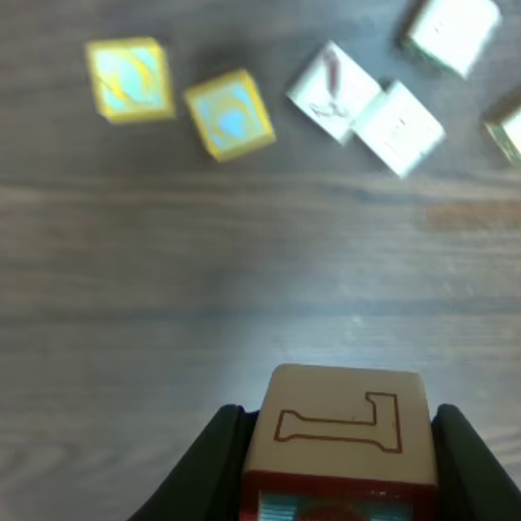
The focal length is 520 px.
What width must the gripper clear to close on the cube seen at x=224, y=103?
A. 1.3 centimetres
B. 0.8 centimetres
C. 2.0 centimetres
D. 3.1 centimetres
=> D
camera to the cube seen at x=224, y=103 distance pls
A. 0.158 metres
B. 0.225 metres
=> B
